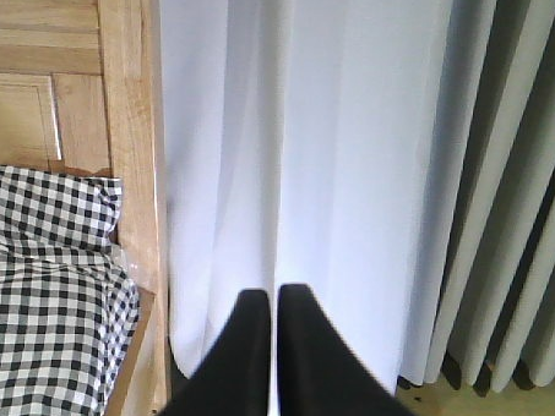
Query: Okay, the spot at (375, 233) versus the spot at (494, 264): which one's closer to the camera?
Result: The spot at (375, 233) is closer.
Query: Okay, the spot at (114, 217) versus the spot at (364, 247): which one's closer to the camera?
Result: The spot at (114, 217) is closer.
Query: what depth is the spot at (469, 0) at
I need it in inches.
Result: 35.3 inches or so.
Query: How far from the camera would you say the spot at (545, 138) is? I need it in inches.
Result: I'd say 40.0 inches.
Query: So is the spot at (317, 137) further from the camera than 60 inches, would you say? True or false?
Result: false
